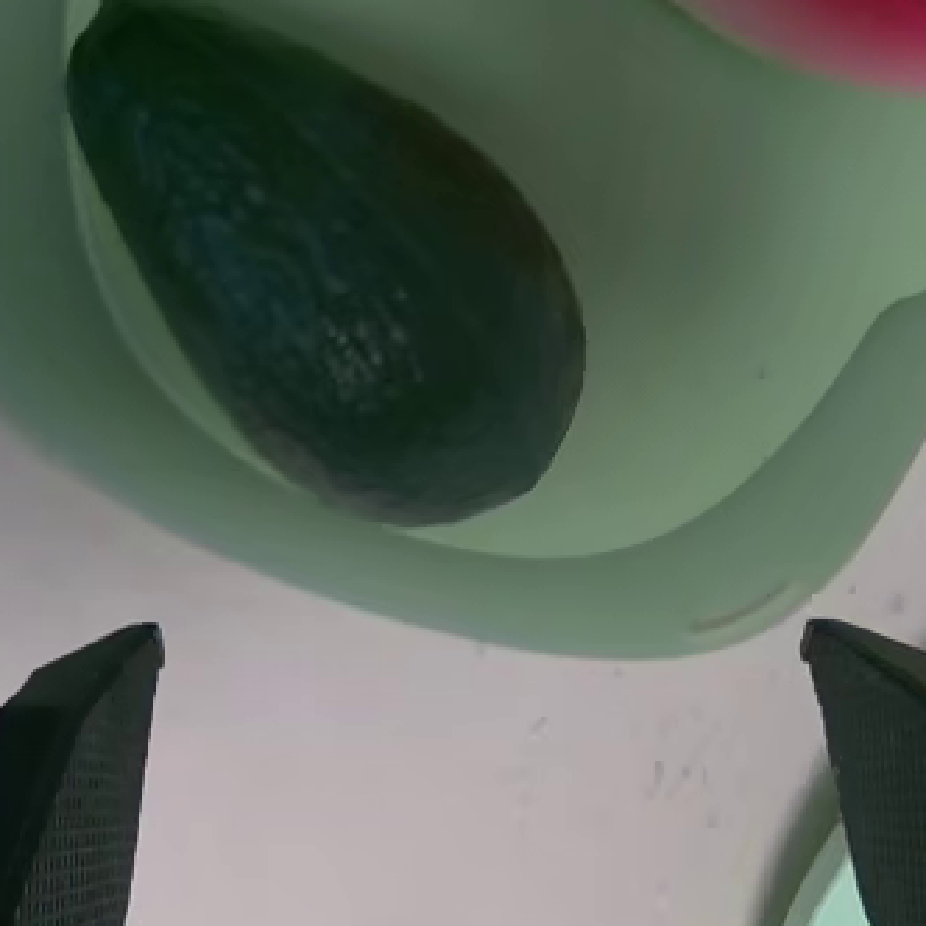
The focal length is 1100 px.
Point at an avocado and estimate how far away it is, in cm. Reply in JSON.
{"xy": [330, 260], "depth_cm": 15.5}
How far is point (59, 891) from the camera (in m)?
0.092
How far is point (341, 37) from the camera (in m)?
0.198
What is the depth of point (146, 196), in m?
0.161
